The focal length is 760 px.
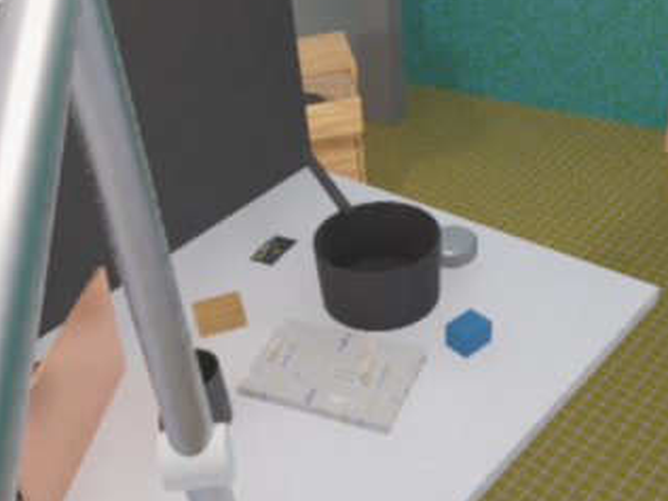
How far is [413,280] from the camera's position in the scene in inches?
45.15

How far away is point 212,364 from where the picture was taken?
1.06 meters

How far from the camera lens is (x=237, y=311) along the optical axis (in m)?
1.22

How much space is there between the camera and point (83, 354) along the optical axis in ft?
3.31

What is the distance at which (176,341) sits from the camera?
2.317 feet

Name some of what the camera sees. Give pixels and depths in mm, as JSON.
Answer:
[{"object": "book", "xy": [335, 375], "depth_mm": 1098}, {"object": "can", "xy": [457, 246], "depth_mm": 1295}, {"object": "pot", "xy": [377, 250], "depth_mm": 1336}, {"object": "block", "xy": [468, 332], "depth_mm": 1110}]

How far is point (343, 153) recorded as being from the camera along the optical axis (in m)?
2.64

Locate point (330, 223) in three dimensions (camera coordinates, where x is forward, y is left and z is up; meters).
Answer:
(1.267, 0.006, 0.043)

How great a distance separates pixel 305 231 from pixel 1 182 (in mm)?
1093

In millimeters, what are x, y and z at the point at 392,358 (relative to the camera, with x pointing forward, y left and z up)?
(1115, -85, -159)

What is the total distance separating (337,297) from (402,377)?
0.572 ft

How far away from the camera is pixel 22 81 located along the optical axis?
0.41 m

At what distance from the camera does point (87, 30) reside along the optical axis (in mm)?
589

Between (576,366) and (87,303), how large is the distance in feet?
2.24
